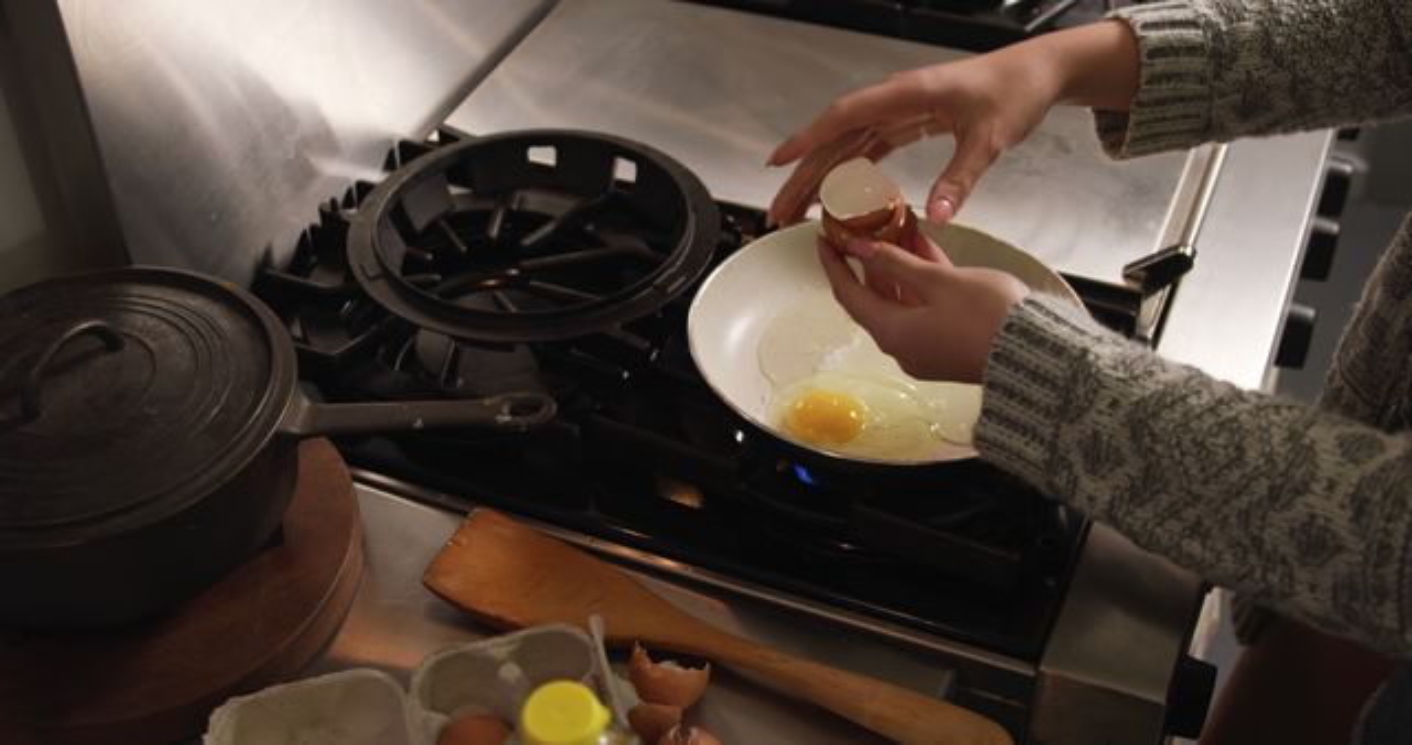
How far is the brown egg @ (863, 203) from me, looking through this camera in centimetres? Number only. -> 117.0
How far is the white frying pan @ (815, 336) from me, looking through this camera in centimetres? Number only. -> 128.5
How far is the knit sweater cuff @ (1033, 386) from me, looking through this camera in centimetres? Number only. -> 103.0
For the brown egg @ (863, 203), is its width over 3 centimetres? Reply YES or NO. -> YES
Compute the real length of the knit sweater cuff @ (1033, 386). In centimetres, please. Number only. -> 8.7
